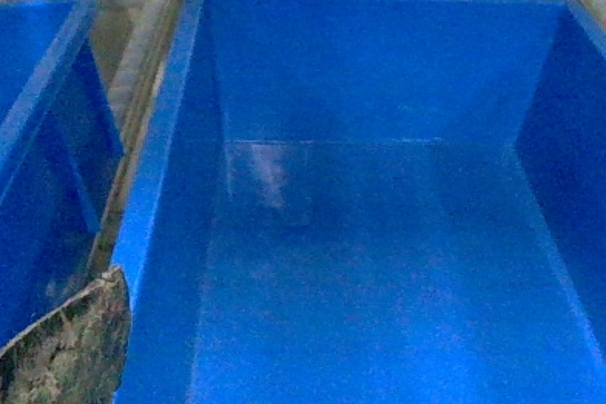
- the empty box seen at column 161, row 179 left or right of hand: Left.
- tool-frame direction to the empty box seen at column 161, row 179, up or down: Down.
